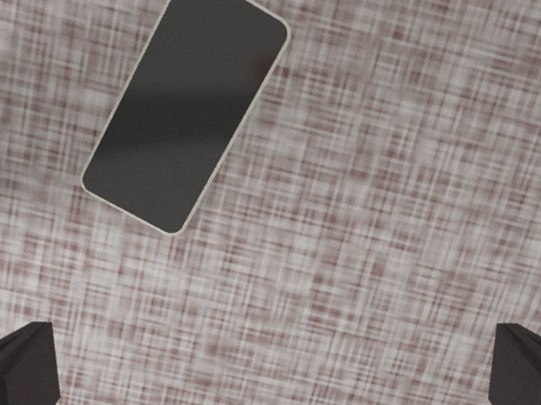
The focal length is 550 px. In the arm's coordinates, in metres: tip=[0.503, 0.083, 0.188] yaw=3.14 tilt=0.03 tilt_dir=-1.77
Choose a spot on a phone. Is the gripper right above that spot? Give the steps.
Phone: pixel (183, 108)
Spot straight below the gripper: (272, 166)
Gap right in the image ≈ -0.050 m
Gap up in the image ≈ 0.035 m
Image right, in the arm's axes = (cos(yaw), sin(yaw)) = (cos(3.14), sin(3.14)) = (-1.000, 0.002)
Image up, in the arm's axes = (-sin(yaw), cos(yaw)) = (-0.002, -1.000)
Move = gap right × image right + gap up × image up = -0.050 × (-1.000, 0.002) + 0.035 × (-0.002, -1.000) = (0.050, -0.035) m
New position = tip + move = (0.503, 0.083) + (0.050, -0.035) = (0.553, 0.048) m
Distance to move = √(0.050² + (-0.035)²) = 0.061 m
Lined up (within 0.02 m)? 0.061 ≥ 0.02, so no
